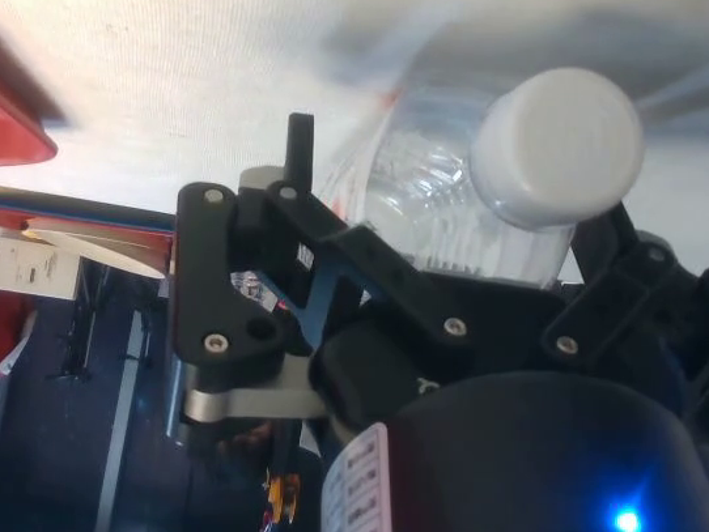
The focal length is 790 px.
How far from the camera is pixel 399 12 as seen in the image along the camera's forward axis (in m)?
0.194

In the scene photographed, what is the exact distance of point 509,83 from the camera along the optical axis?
0.230 meters

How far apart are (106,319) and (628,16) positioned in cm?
439.1

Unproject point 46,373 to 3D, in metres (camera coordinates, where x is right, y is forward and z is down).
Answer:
(-1.663, 4.314, 0.579)

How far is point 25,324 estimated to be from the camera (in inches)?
113.01

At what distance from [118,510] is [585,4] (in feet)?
15.526

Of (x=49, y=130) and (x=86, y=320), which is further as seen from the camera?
(x=86, y=320)

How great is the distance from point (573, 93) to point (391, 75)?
7.7cm

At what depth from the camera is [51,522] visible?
14.553 ft

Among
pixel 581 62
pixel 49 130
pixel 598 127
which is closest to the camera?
pixel 598 127

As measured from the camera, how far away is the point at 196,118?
1.068ft

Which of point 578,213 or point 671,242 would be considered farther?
point 671,242

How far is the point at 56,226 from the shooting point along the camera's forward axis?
4.072ft

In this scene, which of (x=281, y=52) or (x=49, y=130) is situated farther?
(x=49, y=130)

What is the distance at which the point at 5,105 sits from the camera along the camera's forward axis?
0.957 feet

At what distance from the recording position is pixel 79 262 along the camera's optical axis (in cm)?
146.4

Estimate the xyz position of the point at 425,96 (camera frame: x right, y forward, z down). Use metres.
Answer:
(0.021, 0.239, -0.051)

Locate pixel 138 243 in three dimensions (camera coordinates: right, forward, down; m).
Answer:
(-0.344, 1.265, -0.035)

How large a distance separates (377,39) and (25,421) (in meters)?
4.583

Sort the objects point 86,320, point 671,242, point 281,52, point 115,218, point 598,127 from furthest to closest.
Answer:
point 86,320, point 115,218, point 671,242, point 281,52, point 598,127

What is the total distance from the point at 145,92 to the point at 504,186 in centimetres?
16.7

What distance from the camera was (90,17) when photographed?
229 millimetres

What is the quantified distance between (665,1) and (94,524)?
4803 mm
